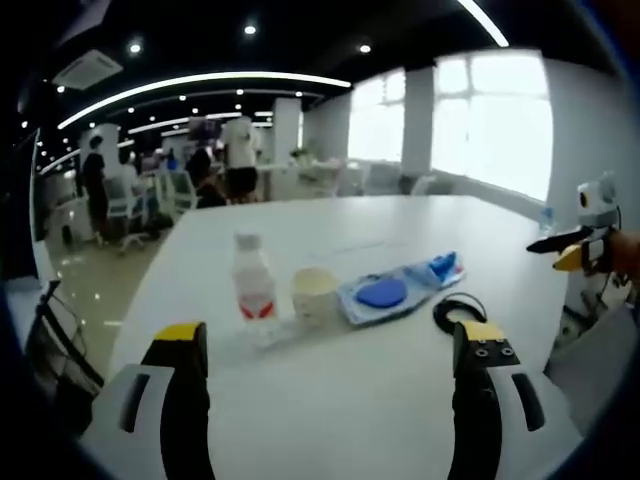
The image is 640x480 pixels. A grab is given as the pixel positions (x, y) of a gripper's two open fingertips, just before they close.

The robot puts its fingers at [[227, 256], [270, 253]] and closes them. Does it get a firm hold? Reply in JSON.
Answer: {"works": true}

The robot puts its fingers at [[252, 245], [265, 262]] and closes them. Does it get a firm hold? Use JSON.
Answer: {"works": true}

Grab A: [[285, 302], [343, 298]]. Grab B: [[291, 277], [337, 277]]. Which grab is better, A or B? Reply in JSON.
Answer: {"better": "A", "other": "slips"}

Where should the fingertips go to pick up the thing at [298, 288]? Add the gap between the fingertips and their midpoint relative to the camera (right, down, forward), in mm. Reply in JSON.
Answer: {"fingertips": [[287, 300], [340, 294]], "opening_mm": 85, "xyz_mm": [-23, 100, 324]}

